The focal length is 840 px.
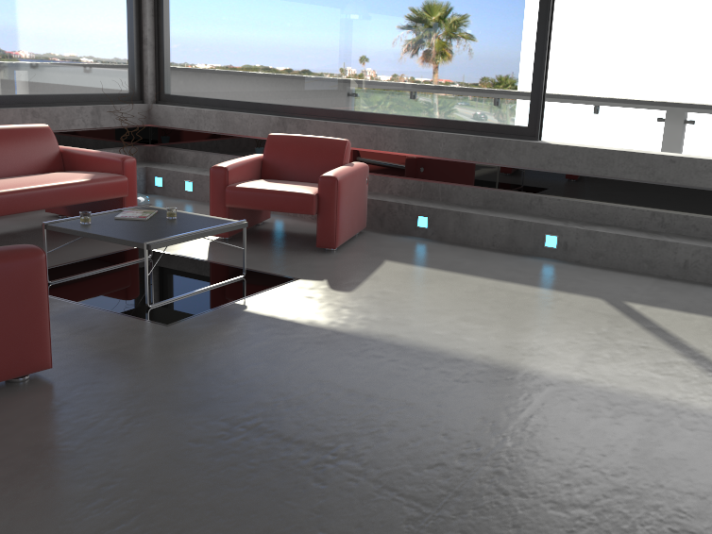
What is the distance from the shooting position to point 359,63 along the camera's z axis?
8.60m

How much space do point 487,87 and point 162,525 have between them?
5931mm

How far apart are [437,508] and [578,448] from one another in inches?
34.4

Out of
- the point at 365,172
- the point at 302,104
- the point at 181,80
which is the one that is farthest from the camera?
the point at 181,80

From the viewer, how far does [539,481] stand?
11.2 ft

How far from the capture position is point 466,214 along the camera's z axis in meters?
7.69

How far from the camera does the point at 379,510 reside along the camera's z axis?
3.14 meters

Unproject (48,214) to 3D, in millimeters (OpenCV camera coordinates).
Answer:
(-2960, -505, 8236)

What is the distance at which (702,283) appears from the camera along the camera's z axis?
670cm

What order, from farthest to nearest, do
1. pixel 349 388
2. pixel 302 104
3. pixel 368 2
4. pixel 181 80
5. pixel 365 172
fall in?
pixel 181 80
pixel 302 104
pixel 368 2
pixel 365 172
pixel 349 388

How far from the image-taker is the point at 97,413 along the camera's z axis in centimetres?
389

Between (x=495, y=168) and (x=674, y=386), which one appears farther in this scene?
(x=495, y=168)

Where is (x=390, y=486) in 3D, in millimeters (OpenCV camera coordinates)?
(138, 874, 3323)

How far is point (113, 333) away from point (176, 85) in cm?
555

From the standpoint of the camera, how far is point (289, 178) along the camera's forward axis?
310 inches

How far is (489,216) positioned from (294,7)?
321 cm

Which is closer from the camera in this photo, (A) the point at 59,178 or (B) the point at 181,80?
(A) the point at 59,178

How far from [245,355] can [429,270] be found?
7.94 ft

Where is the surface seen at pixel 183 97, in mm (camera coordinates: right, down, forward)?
(-1984, -1956, 9791)

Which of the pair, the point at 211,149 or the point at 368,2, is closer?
the point at 368,2

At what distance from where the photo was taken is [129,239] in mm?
5491

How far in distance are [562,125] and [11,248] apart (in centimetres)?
732

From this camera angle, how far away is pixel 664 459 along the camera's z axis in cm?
362
